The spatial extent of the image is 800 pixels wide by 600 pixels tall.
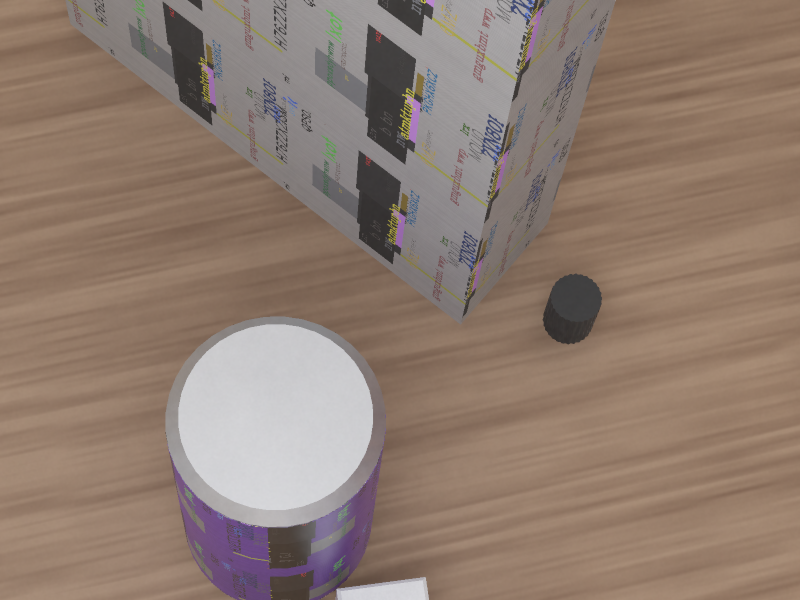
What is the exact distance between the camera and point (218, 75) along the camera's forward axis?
2.312ft

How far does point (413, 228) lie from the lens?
691 millimetres

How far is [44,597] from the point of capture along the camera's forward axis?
69.1cm

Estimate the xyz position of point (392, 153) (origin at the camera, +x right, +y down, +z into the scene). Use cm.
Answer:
(-0.2, -4.8, 65.2)

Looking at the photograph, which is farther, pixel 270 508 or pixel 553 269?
pixel 553 269

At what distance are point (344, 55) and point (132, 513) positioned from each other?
19.1 centimetres

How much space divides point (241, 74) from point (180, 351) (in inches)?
4.20

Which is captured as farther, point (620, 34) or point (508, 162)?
point (620, 34)

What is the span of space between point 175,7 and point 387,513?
19.2 cm

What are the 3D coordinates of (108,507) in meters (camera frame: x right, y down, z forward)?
(-0.103, 0.073, 0.704)

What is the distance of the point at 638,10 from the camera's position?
78.6cm

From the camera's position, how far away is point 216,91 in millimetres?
719

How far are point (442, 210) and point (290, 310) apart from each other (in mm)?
97

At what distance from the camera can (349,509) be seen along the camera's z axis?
0.599 m

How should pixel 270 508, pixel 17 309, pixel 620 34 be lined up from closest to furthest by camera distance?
pixel 270 508 → pixel 17 309 → pixel 620 34

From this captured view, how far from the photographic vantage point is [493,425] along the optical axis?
2.368 ft

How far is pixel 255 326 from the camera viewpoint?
0.601 m
